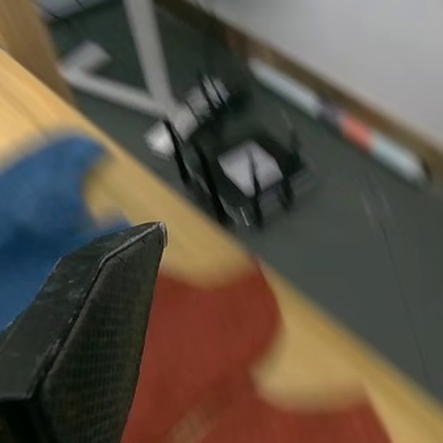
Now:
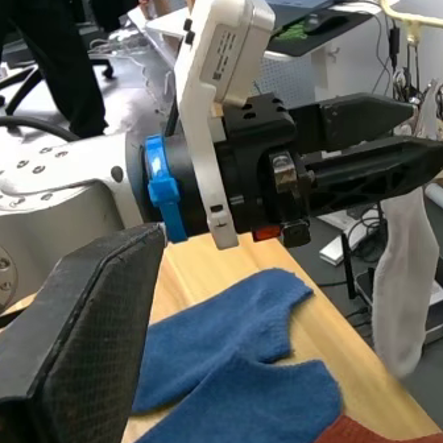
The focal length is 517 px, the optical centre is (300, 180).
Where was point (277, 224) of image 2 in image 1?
moved
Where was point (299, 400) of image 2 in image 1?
hidden
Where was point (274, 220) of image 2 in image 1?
moved
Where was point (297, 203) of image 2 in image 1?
moved
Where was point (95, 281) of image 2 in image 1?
on the gripper
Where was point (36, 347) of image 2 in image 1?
on the gripper
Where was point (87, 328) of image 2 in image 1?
on the gripper
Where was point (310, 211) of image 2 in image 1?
moved
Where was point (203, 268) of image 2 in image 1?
out of view
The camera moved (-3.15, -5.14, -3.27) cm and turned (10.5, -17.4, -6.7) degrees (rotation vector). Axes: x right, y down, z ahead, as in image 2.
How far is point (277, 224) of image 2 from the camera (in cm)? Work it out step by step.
In image 1: it moved, so can't triangulate
Depth ~ 23.1 cm
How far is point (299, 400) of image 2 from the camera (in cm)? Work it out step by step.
In image 1: hidden, so can't triangulate
Depth ~ 35.7 cm
